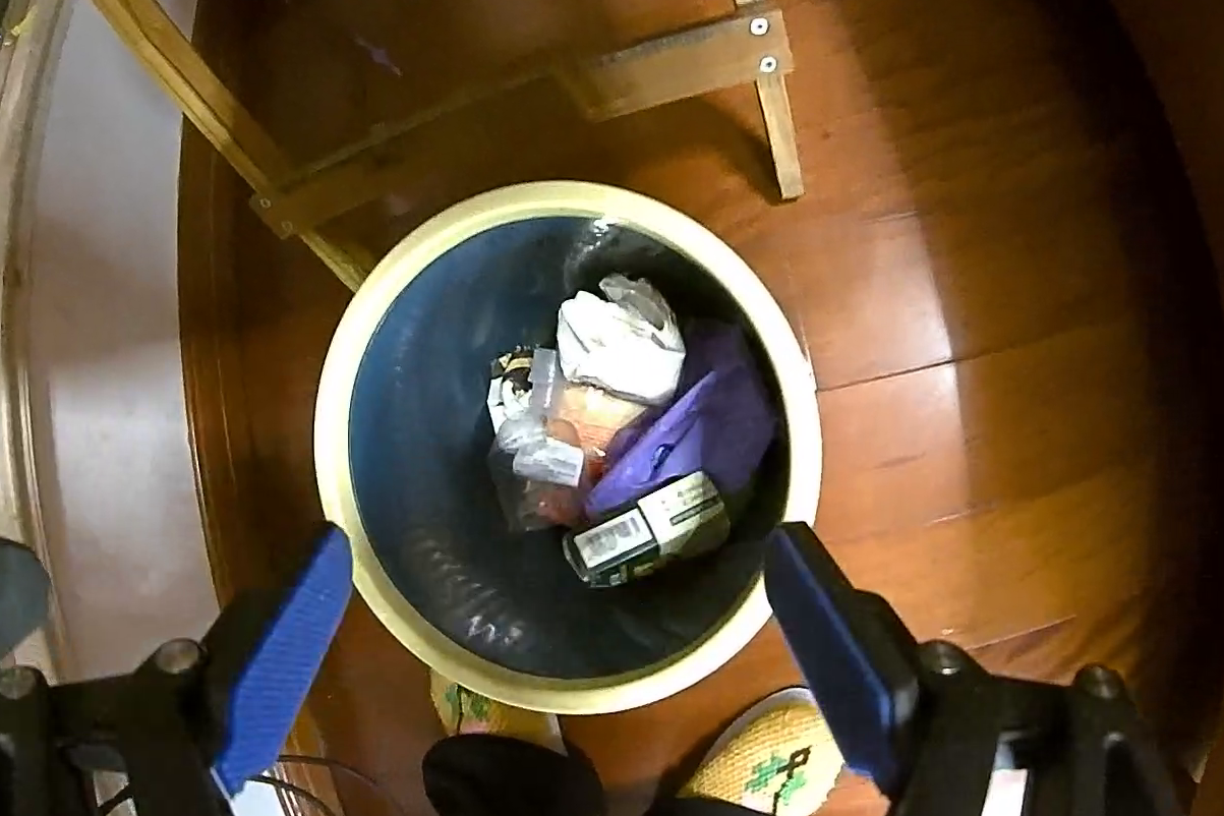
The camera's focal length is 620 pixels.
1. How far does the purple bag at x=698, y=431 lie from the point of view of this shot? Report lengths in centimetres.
Approximately 34.7 cm
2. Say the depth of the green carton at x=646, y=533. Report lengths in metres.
Approximately 0.349 m
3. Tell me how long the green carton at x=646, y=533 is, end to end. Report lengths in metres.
Approximately 0.096 m
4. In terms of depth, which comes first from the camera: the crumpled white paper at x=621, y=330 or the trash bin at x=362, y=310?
The trash bin
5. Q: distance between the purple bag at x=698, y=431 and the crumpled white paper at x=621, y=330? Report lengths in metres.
Approximately 0.073 m
